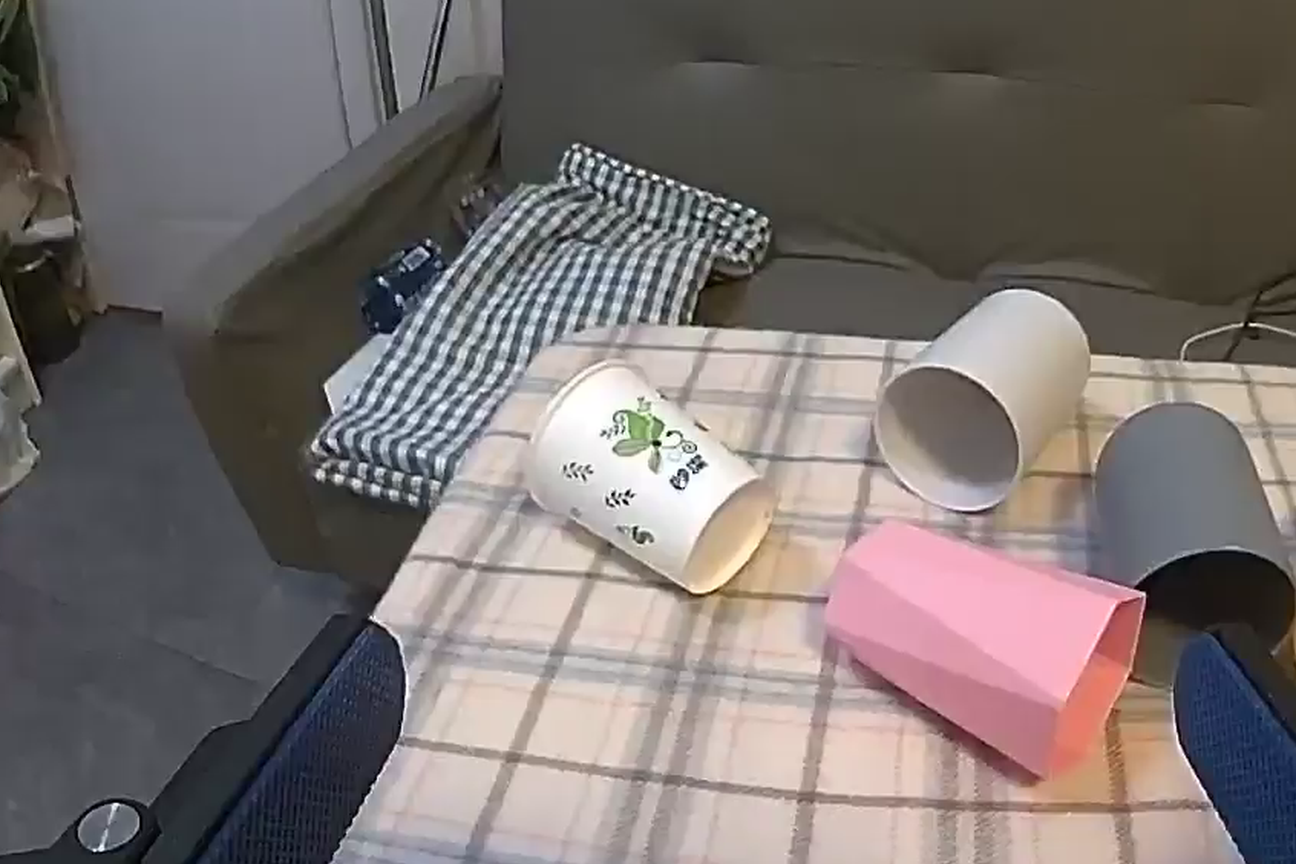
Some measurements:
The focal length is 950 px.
(1) Does the plain white cup located at x=970, y=412 fall inside the left half of the frame?
Solution: no
(2) If a text caption were centered exactly between the grey cup located at x=1183, y=510 and the plain white cup located at x=970, y=412, on which side of the caption would the grey cup located at x=1183, y=510 be: right or left?
Solution: right
(3) Where would you grab the grey cup located at x=1183, y=510, its right or left side, to pull it in toward the middle of the image?
Solution: left
